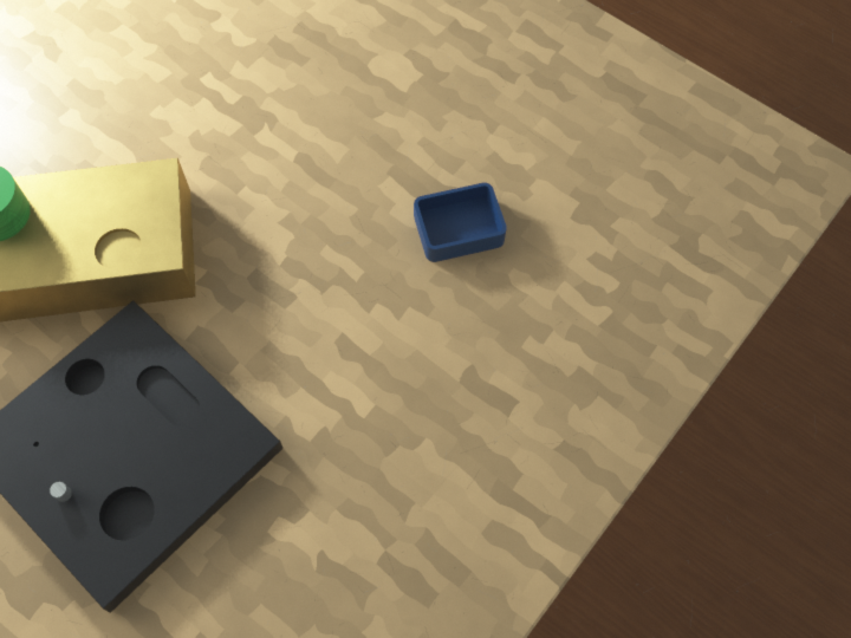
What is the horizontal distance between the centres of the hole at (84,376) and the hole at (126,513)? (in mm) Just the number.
116

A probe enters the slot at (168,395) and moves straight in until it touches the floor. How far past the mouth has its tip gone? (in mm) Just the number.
5

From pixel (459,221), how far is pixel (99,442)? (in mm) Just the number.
340

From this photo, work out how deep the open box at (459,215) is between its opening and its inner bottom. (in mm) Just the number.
18

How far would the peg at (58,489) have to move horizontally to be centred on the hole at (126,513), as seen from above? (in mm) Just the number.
50

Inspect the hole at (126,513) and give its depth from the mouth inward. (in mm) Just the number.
13

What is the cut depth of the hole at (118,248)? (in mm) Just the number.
4

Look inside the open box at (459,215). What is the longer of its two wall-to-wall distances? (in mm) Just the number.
63

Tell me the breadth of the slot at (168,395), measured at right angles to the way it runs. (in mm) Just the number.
26

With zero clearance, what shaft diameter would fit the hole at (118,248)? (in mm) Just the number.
37

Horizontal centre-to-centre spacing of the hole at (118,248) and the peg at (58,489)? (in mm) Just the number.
190

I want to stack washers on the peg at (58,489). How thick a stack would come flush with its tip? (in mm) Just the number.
13

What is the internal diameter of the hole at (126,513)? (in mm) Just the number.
40

